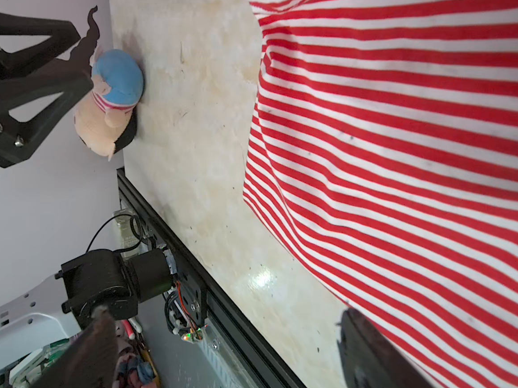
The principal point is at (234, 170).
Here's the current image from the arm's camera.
1. In inches, how far is the plush toy from the fingertips along x, y and z, given camera axes x forward, y right, z down? Positive values mean it lies in that axis's positive direction from the fingertips.
[14.2, -7.6, -4.9]
